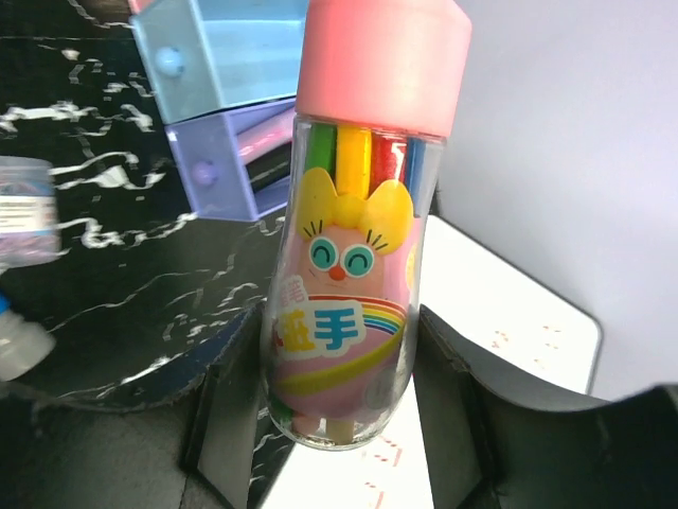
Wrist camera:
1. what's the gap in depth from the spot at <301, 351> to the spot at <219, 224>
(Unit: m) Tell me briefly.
Around 0.242m, I think.
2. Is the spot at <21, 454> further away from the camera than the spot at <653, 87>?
nope
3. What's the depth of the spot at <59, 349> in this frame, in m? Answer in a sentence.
It's about 0.269m away.
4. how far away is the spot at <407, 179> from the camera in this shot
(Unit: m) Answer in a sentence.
That's 0.104m.
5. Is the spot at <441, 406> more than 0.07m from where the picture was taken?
yep
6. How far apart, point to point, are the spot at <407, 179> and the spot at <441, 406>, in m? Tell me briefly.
Close to 0.057m.
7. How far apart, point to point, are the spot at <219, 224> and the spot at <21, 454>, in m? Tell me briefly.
0.327m
